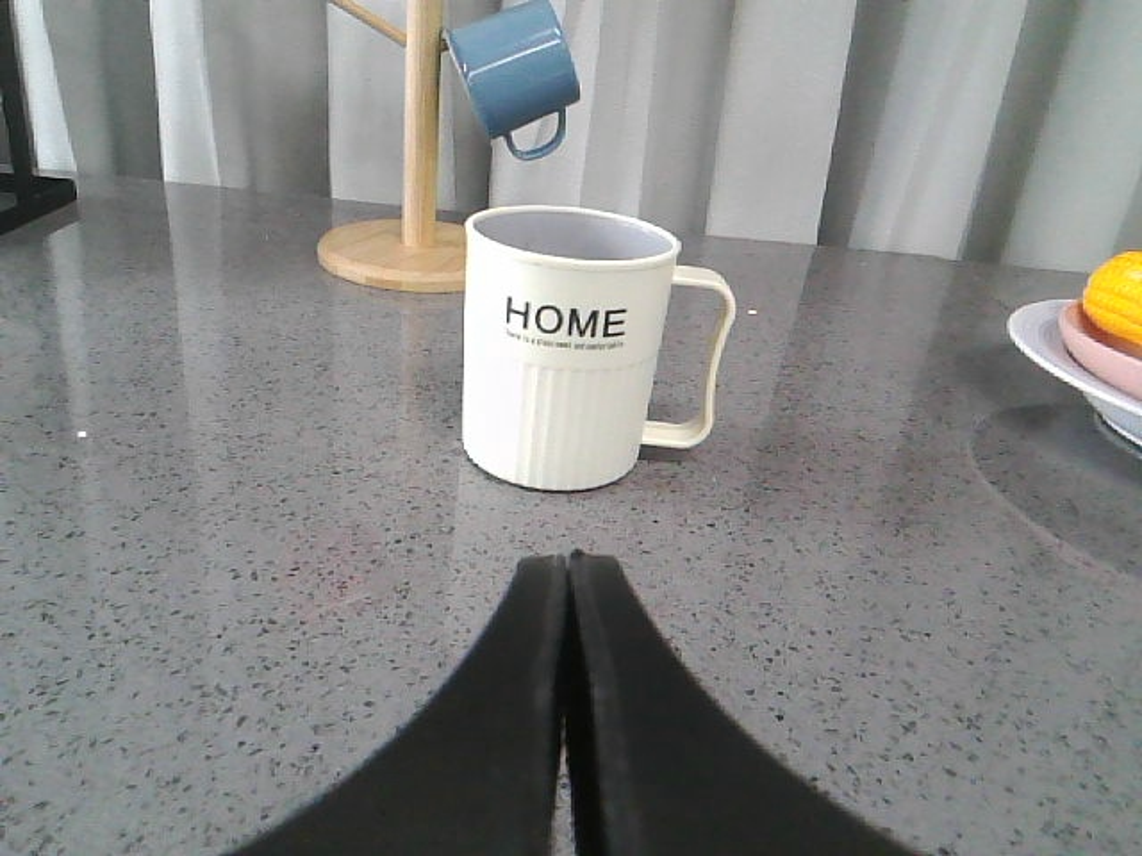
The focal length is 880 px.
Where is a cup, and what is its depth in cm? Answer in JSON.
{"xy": [568, 348], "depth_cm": 32.0}
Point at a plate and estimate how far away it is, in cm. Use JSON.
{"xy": [1075, 366], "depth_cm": 44.3}
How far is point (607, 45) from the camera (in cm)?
68.5
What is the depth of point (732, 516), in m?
0.348
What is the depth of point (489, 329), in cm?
32.9
